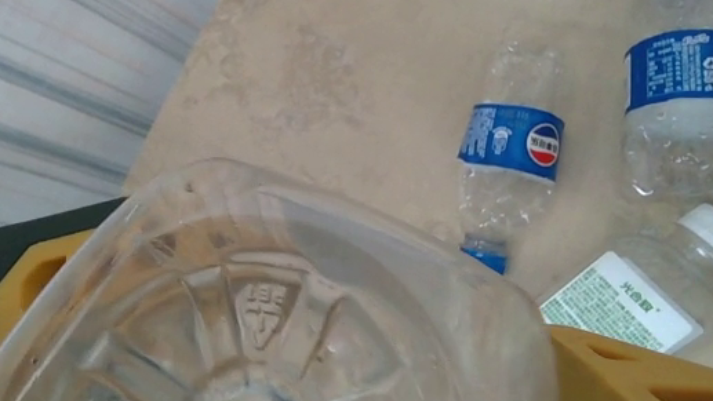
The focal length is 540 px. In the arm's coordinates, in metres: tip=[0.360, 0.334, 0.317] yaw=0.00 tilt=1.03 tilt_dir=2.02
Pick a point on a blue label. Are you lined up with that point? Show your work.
Blue label: at (676, 64)
Spot straight below the gripper: (600, 381)
Error right in the image ≈ 0.078 m
Error up in the image ≈ 0.155 m
Image right, in the arm's axes = (cos(yaw), sin(yaw)) = (cos(0.00), sin(0.00)) = (1.000, 0.000)
Image up, in the arm's axes = (-sin(yaw), cos(yaw)) = (0.000, 1.000)
Move = error right × image right + error up × image up = 0.078 × (1.000, 0.000) + 0.155 × (0.000, 1.000) = (0.078, 0.155) m
New position = tip + move = (0.360, 0.334) + (0.078, 0.155) = (0.438, 0.489) m
Distance to move = √(0.078² + 0.155²) = 0.174 m
Lined up (within 0.02 m)? 0.174 ≥ 0.02, so no
